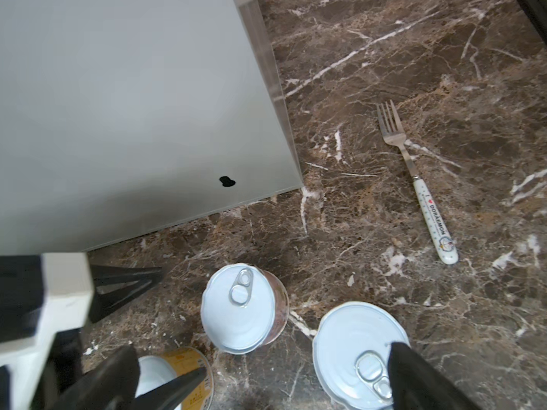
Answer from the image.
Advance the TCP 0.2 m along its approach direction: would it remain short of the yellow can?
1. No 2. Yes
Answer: 1
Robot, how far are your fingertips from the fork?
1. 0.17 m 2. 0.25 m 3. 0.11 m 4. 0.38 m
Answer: 2
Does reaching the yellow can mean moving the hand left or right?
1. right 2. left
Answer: 2
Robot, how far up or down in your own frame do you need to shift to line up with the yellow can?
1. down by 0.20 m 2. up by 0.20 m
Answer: 1
